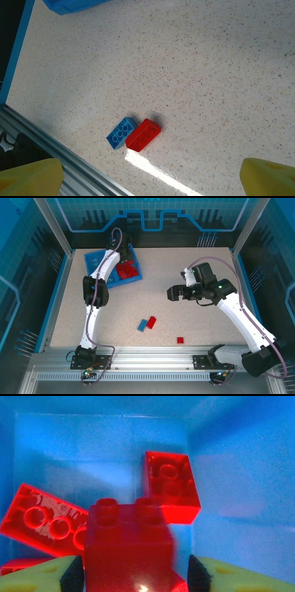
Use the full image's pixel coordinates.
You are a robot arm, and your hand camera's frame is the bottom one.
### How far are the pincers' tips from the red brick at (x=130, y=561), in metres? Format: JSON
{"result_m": 0.007}

